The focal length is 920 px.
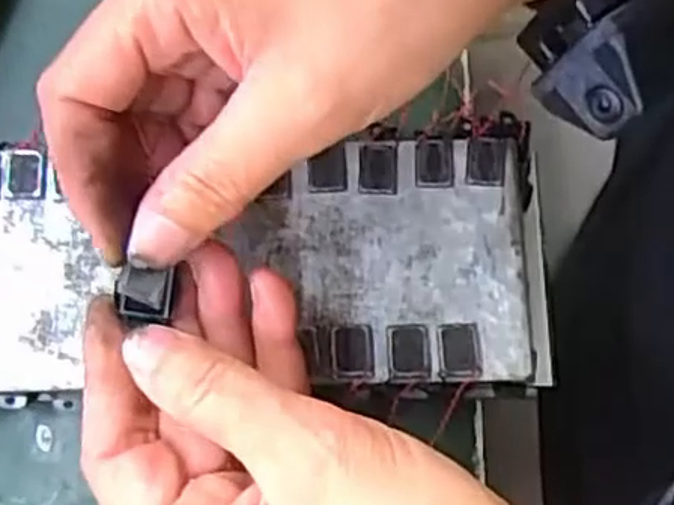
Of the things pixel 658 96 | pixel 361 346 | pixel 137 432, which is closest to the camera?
pixel 137 432

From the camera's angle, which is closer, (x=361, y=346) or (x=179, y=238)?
(x=179, y=238)

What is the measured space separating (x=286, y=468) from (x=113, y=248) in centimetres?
7.3

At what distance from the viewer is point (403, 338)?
0.29 metres

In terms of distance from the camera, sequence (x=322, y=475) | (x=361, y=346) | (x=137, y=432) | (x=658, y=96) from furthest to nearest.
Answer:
(x=658, y=96) → (x=361, y=346) → (x=137, y=432) → (x=322, y=475)

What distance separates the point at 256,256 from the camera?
0.990 feet

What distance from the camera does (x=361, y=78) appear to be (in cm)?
22.7

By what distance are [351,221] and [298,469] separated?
0.11 metres

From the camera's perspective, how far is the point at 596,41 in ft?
0.84

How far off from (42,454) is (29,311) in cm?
5.2

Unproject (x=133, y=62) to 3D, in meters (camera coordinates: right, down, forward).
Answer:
(-0.050, -0.047, 0.226)

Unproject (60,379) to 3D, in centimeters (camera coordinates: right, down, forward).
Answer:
(-8.8, 4.0, 29.1)

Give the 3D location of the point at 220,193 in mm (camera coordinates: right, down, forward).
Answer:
(-30, -15, 235)

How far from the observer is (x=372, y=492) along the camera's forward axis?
0.21 m

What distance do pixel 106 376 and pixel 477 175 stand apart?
0.454 ft

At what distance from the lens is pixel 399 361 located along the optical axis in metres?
0.29

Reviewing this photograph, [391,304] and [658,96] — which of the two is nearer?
[391,304]

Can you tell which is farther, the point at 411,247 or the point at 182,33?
the point at 411,247

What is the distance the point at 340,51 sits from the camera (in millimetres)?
223

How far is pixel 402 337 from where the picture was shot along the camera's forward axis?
11.52 inches

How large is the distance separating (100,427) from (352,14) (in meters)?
0.12

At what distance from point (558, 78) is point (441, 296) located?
77 mm

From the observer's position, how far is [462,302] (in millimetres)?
298
